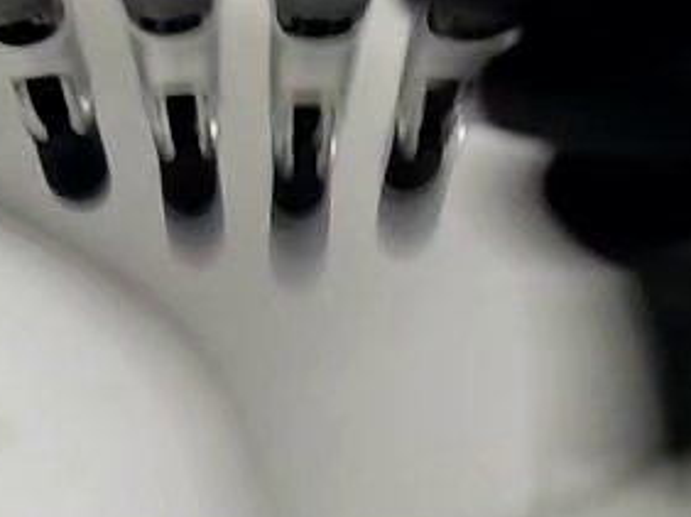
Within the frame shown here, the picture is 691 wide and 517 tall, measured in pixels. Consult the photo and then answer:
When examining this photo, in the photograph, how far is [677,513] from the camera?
8.15 inches

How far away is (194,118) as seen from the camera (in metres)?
0.171

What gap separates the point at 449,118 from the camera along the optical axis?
16.2cm

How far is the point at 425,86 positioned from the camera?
154 mm

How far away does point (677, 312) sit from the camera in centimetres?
14.9

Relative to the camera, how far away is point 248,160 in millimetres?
408

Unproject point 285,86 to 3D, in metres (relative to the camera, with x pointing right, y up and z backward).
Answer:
(-0.012, 0.033, -0.156)

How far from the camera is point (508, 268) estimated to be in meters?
0.473

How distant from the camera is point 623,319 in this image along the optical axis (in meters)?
0.158

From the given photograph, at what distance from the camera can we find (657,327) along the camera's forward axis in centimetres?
15.5
